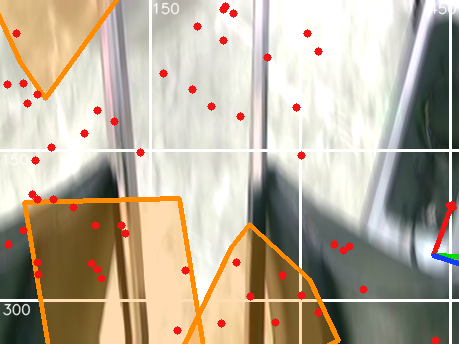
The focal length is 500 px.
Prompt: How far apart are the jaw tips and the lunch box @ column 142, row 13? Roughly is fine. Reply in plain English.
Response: About 13cm.

